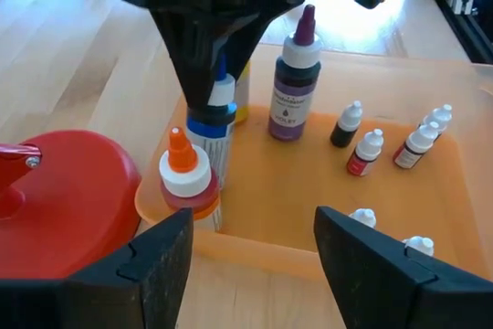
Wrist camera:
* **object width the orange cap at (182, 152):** 1.3 cm
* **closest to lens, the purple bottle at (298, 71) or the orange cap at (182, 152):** the orange cap
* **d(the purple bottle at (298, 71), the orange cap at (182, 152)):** 12.8 cm
